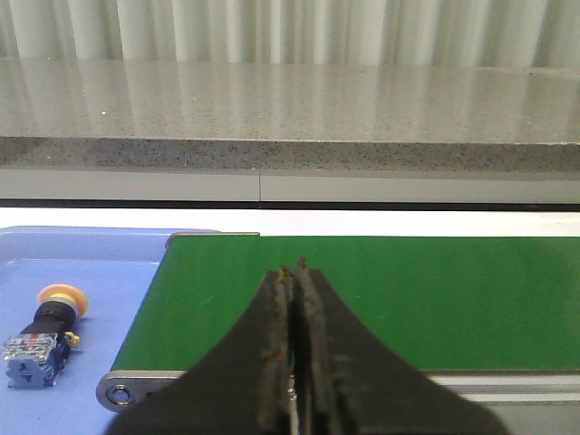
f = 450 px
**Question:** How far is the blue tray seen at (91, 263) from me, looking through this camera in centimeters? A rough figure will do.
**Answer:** 42

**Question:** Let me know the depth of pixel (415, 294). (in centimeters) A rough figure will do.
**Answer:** 30

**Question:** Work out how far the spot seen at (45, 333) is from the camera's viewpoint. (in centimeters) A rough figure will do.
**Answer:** 29

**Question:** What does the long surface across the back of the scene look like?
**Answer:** A speckled stone-like counter or ledge

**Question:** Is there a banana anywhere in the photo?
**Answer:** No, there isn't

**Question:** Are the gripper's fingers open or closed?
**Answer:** Closed, or nearly so

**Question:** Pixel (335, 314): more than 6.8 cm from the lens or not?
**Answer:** Yep.

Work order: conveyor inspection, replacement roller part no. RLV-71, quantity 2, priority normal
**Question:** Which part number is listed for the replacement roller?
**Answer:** RLV-71

